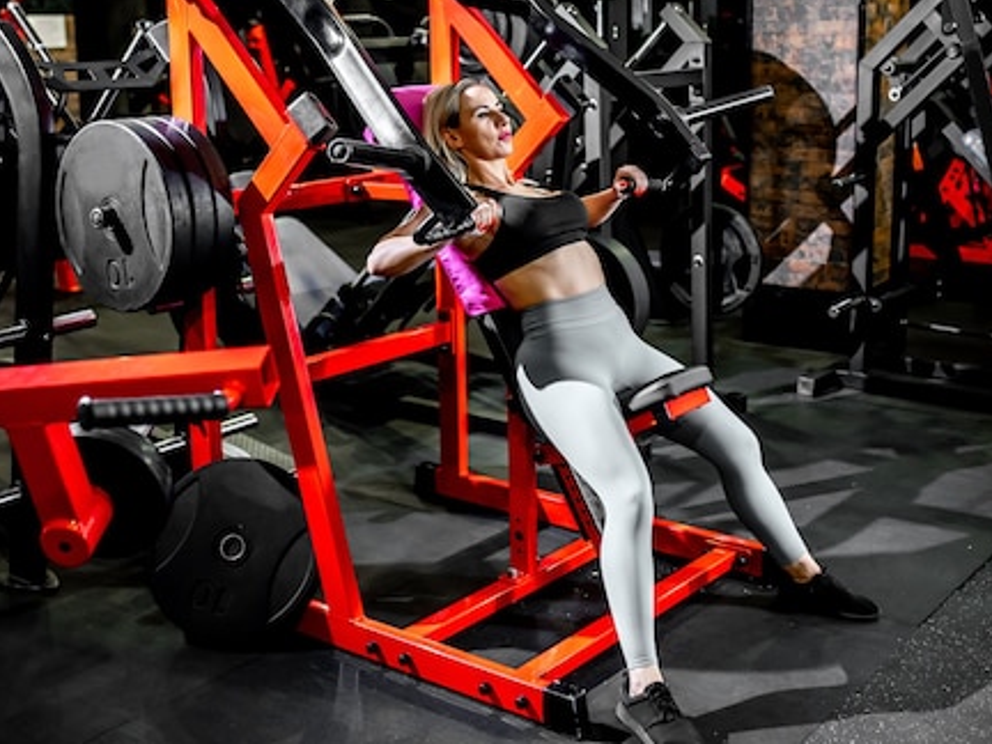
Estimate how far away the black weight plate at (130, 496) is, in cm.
284.6
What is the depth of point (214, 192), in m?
2.865
